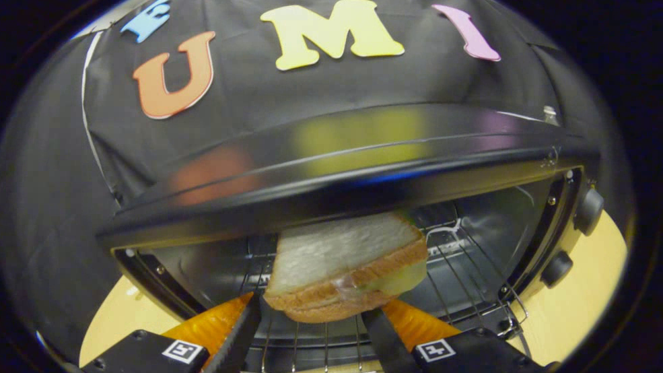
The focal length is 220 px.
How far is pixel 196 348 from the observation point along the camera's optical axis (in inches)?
1.97

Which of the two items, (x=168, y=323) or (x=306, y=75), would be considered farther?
(x=306, y=75)

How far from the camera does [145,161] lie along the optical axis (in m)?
0.485

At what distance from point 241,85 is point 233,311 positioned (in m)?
0.594

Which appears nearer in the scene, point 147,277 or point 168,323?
point 147,277

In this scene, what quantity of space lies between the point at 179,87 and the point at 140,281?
2.159 ft

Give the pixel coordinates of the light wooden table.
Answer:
(577, 310)

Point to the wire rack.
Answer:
(456, 262)

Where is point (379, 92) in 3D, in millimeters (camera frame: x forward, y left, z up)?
(520, -133, 292)

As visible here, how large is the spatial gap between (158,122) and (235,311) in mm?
672

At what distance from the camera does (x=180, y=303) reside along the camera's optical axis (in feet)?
0.303

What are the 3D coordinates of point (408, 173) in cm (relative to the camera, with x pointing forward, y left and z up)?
(6.4, -2.4, 0.5)

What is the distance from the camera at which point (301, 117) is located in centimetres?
53.7

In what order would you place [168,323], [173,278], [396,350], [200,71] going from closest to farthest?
1. [396,350]
2. [173,278]
3. [168,323]
4. [200,71]

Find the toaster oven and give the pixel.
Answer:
(348, 168)

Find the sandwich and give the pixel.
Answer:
[348, 266]

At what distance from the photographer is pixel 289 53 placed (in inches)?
18.80

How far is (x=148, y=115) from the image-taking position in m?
0.454

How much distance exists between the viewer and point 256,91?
1.654 feet

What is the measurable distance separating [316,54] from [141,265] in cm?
62.1

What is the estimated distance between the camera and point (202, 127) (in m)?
0.509
